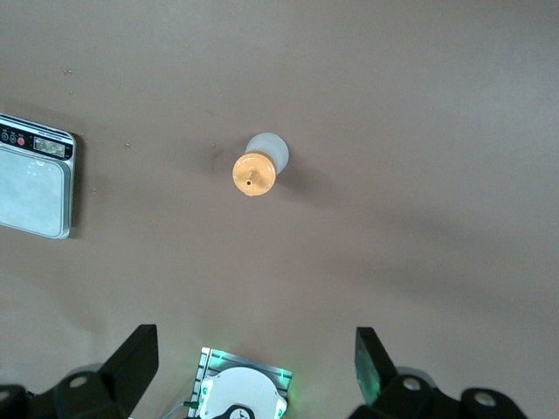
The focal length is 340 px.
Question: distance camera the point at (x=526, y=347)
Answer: about 63.0 cm

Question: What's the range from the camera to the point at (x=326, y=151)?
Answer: about 55.3 cm

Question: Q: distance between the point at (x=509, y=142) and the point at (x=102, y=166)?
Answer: about 67.9 cm

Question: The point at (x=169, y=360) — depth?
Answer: about 72.7 cm

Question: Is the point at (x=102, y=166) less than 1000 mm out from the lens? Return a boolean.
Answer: true

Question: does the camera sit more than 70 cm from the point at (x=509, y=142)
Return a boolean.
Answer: false

